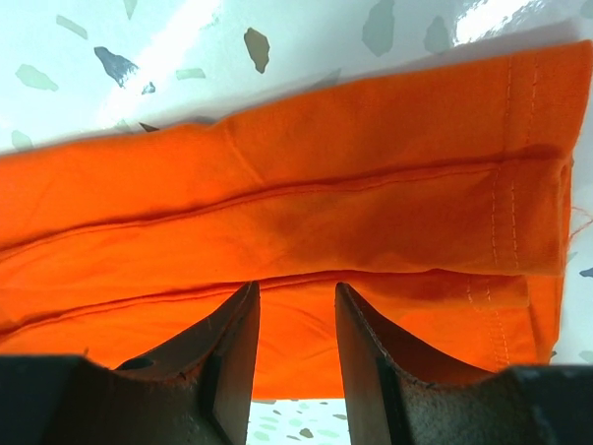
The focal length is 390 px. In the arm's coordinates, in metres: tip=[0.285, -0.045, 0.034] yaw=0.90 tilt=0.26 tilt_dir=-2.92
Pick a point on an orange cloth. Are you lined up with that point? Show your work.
Orange cloth: at (415, 187)
Where the gripper would land: (304, 261)
Gap right in the picture ≈ 0.038 m
Gap up in the picture ≈ 0.043 m
Picture right, in the arm's axes = (cos(yaw), sin(yaw)) = (cos(0.90), sin(0.90)) = (0.622, 0.783)
Picture up, in the arm's axes = (-sin(yaw), cos(yaw)) = (-0.783, 0.622)
Move = gap right × picture right + gap up × picture up = 0.038 × (0.622, 0.783) + 0.043 × (-0.783, 0.622) = (-0.010, 0.056) m
Target = tip + move = (0.285, -0.045) + (-0.010, 0.056) = (0.275, 0.011) m
Length of the move = √((-0.010)² + 0.056²) = 0.057 m
Lined up (within 0.02 m)? 0.057 ≥ 0.02, so no
